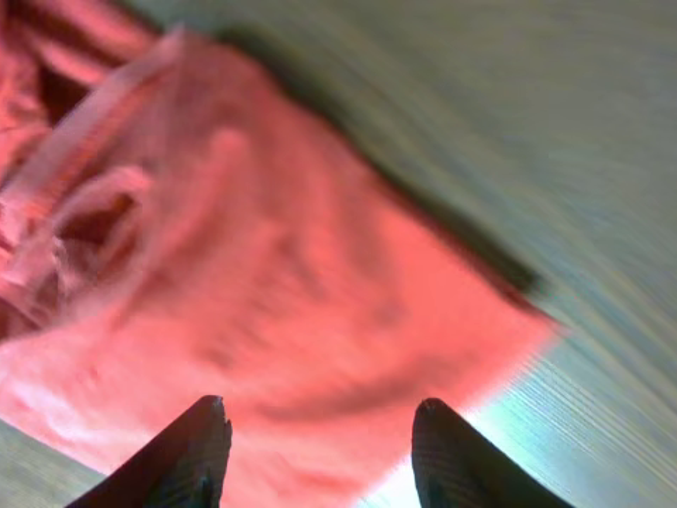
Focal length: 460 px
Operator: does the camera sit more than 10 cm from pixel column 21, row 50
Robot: yes
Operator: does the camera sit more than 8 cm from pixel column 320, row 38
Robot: yes
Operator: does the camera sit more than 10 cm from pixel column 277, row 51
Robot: yes
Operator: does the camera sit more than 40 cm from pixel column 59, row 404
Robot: no
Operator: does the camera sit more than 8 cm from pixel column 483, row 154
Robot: yes
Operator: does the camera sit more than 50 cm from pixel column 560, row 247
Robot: no
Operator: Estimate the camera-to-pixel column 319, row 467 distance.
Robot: 23.2 cm
